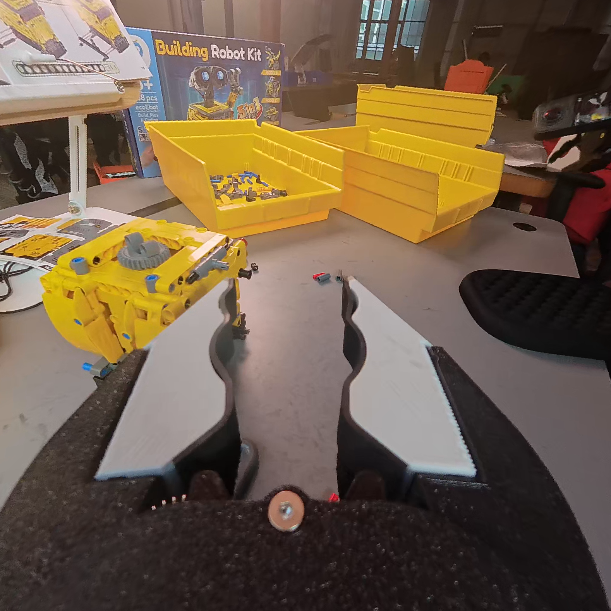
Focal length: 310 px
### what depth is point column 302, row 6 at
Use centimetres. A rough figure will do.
Close to 156 cm.

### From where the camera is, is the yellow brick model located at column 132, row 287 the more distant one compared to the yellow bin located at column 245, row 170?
no

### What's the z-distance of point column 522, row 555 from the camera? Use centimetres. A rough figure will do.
Somewhere near 5 cm.

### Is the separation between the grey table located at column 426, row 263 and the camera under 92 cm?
yes

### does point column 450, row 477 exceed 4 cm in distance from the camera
yes

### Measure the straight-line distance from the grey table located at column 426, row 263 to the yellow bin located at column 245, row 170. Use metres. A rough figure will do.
Best guess: 0.44 m.

